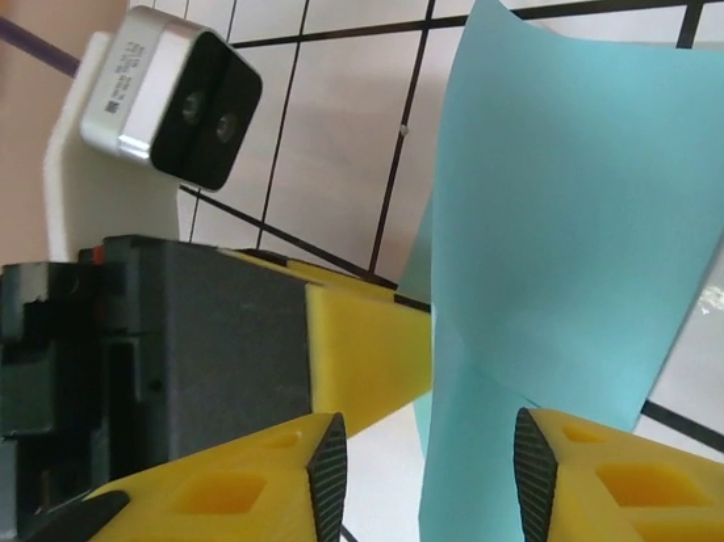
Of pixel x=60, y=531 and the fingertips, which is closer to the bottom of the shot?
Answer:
pixel x=60, y=531
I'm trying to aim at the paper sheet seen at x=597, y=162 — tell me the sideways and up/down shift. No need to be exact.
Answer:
right: 2 inches, up: 1 inch
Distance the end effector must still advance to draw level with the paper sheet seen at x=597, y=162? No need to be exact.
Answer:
3 inches
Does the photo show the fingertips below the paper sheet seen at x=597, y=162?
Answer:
yes
